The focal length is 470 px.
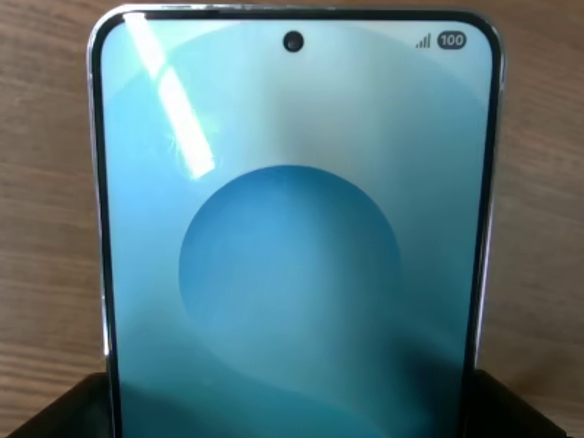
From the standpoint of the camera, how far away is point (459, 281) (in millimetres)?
85

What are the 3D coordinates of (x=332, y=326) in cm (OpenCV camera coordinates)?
(0.8, 2.0, 8.7)

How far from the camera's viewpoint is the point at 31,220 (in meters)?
0.181

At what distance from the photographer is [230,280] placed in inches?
3.38

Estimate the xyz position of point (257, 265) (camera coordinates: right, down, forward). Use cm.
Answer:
(-0.6, 0.8, 8.5)

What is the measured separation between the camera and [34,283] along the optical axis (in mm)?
188

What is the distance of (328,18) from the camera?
77mm

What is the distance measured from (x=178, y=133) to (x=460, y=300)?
5.8cm

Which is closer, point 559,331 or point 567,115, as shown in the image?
point 567,115

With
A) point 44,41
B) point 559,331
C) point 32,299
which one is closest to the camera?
point 44,41

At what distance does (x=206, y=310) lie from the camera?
87 millimetres

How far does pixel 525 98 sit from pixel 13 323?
0.771ft

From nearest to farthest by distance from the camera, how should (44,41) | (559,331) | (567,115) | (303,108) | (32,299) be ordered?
(303,108) < (44,41) < (32,299) < (567,115) < (559,331)

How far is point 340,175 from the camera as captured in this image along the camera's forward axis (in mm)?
82

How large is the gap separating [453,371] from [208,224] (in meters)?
0.053

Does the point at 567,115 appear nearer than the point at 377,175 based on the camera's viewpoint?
No

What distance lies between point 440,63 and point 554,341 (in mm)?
222

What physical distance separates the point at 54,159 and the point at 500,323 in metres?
0.216

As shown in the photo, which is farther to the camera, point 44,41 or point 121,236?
point 44,41

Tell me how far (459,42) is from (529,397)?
24.1cm

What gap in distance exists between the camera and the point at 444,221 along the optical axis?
83mm

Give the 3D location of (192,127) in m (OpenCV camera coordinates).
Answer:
(-0.017, -0.016, 0.080)

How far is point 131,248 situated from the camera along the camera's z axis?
0.084 m
